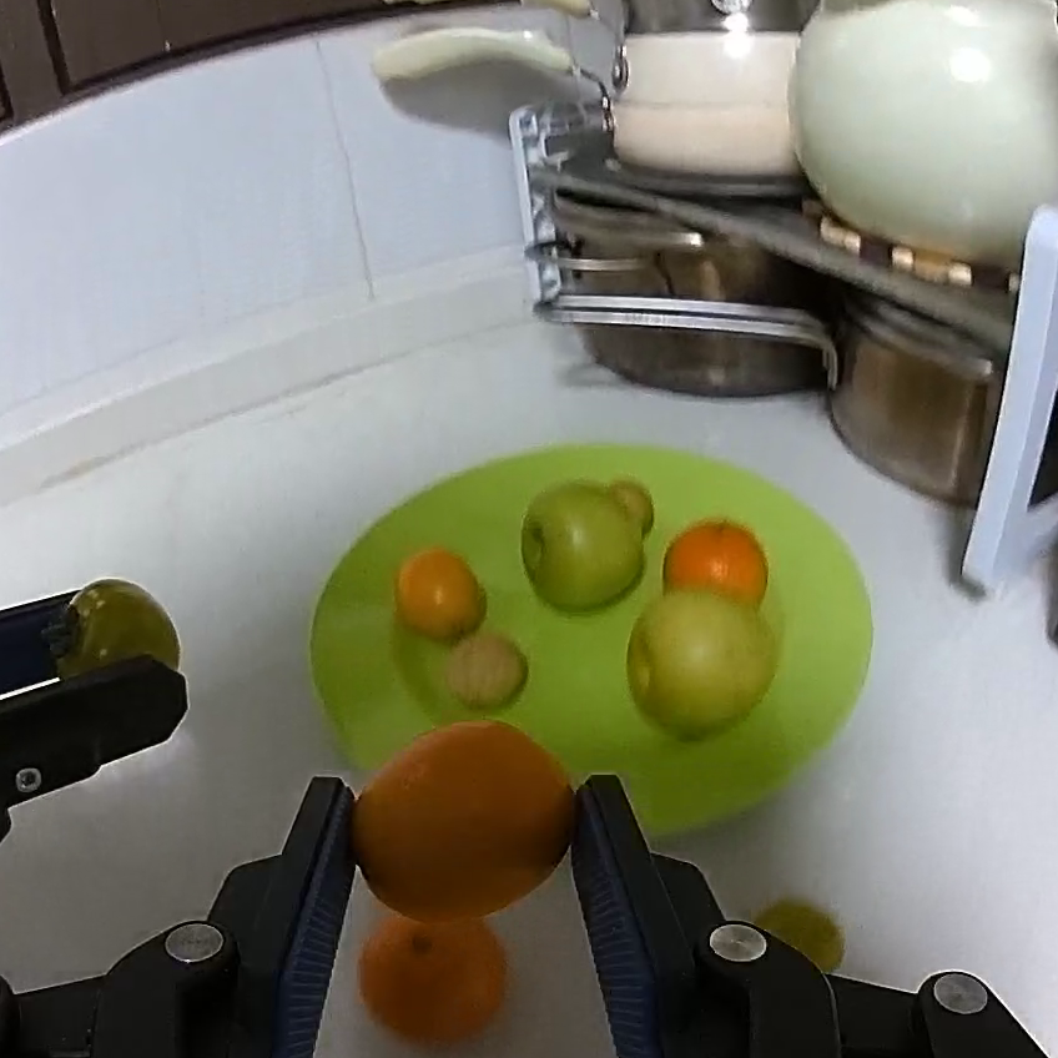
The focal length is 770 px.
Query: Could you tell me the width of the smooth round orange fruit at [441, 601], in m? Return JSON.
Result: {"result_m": 0.035}
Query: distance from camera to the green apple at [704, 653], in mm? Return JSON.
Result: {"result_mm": 232}
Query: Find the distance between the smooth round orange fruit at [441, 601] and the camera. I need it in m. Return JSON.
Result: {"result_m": 0.298}
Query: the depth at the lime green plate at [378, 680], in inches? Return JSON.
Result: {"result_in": 11.4}
